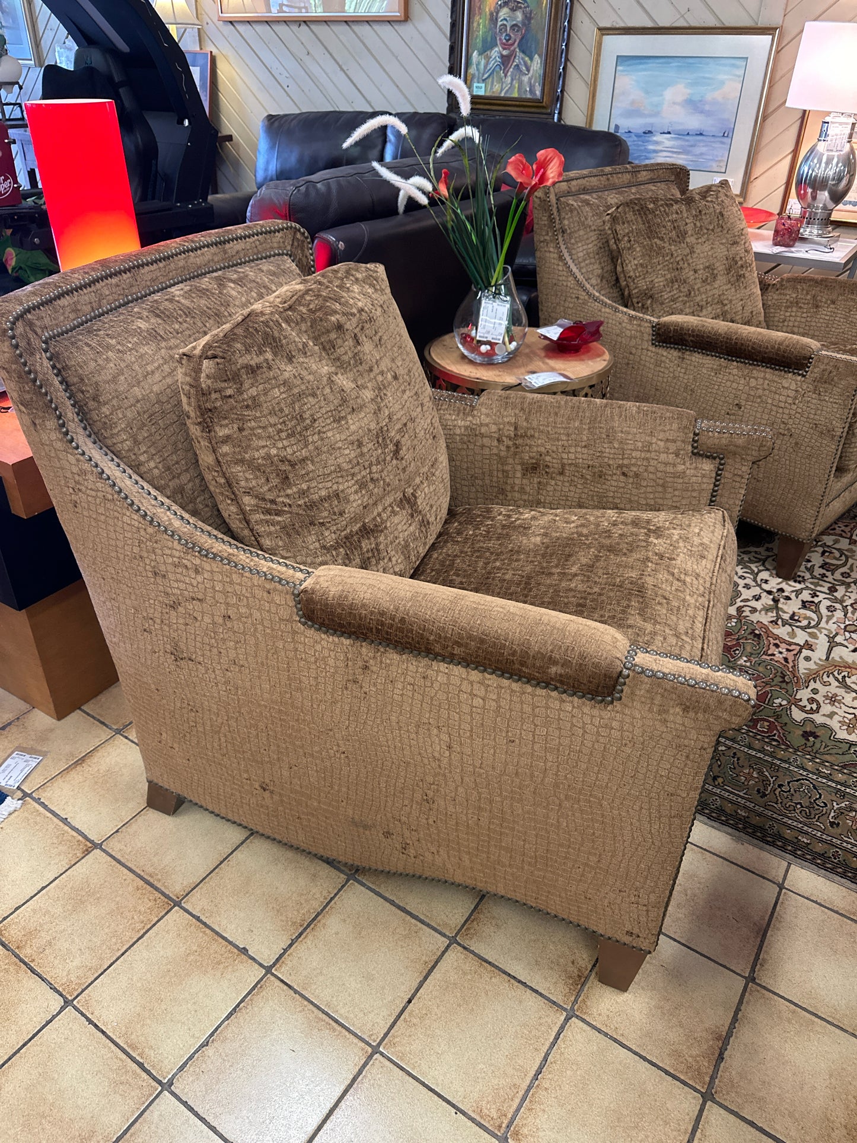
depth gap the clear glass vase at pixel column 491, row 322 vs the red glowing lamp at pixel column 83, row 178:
0.4 m.
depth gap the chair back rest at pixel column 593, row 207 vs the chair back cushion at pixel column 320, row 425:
1.1 m.
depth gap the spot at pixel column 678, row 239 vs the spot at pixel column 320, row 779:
1.1 m.
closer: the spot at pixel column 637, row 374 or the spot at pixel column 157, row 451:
The spot at pixel column 157, row 451.
